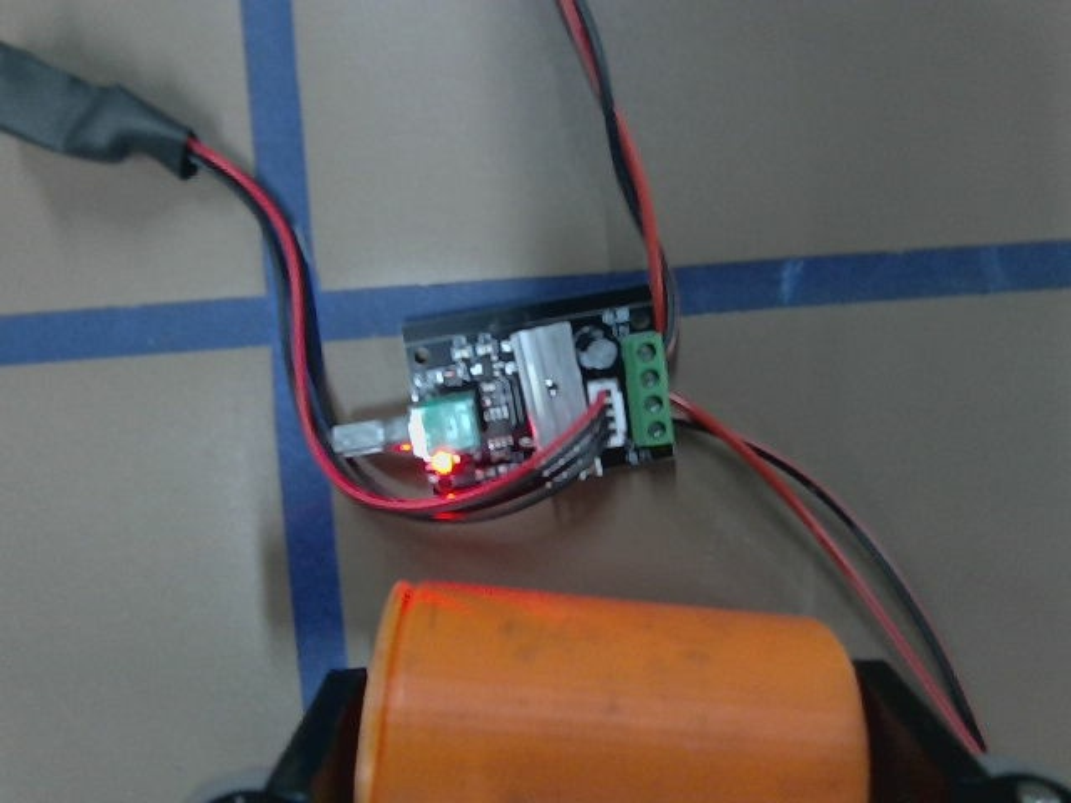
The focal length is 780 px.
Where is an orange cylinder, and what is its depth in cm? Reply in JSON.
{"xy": [611, 695], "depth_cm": 10.7}
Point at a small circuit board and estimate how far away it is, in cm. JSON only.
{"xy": [536, 412], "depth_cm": 14.7}
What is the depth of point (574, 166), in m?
0.156
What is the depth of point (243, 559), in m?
0.161
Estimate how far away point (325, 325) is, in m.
0.157
